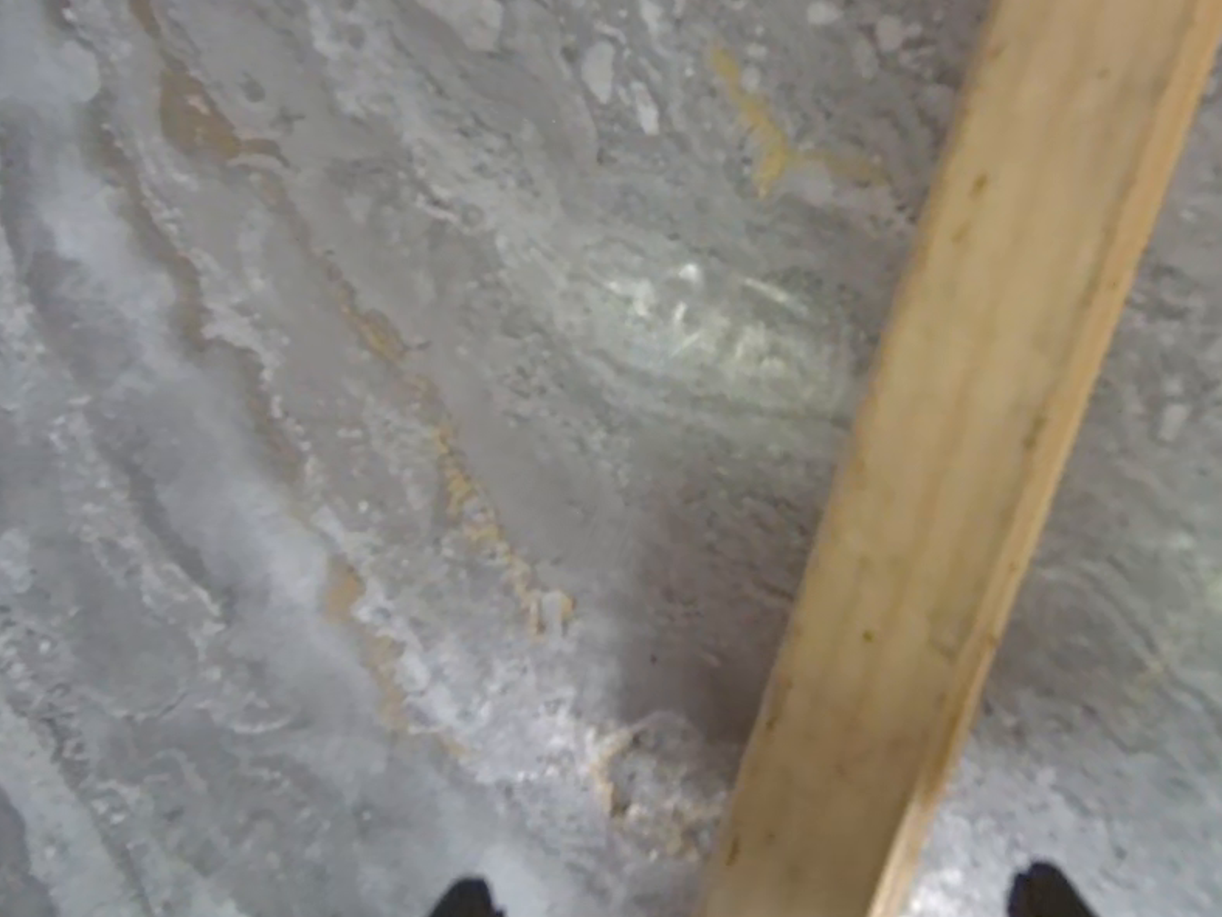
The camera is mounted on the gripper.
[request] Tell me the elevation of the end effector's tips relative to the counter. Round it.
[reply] about 1 inch
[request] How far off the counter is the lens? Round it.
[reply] about 4 inches
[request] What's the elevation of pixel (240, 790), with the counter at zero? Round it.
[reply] about 0 inches
